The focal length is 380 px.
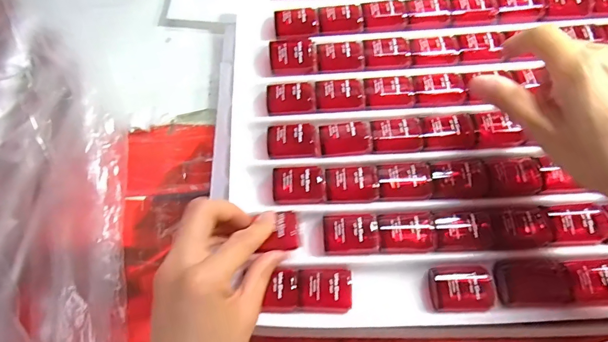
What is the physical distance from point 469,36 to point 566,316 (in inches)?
9.57

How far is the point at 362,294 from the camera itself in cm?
28.5

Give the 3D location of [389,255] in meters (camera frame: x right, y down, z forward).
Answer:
(0.065, 0.065, 0.288)

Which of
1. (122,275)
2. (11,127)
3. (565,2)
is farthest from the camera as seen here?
(565,2)

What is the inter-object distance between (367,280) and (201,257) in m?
0.128

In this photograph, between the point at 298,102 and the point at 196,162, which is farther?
the point at 196,162

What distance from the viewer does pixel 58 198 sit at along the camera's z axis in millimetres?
306

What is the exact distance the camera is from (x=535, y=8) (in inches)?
13.69

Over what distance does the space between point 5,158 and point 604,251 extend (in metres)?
0.446

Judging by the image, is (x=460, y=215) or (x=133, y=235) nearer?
(x=460, y=215)

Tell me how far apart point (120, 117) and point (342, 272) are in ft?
0.848

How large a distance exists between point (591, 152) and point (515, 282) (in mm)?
118

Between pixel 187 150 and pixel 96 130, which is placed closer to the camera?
pixel 96 130

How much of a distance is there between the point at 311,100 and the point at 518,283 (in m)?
0.216

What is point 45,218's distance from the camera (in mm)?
301

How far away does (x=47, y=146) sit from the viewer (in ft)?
0.861

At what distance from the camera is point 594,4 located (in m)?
0.348

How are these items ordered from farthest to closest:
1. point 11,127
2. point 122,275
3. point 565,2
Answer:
point 565,2
point 122,275
point 11,127

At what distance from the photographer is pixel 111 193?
12.25 inches

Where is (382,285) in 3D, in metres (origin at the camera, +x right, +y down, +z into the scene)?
(0.060, 0.087, 0.287)

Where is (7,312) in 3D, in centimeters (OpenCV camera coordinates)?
(-20.9, 10.0, 26.5)

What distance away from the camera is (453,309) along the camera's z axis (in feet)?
0.905

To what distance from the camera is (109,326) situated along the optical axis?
300 mm
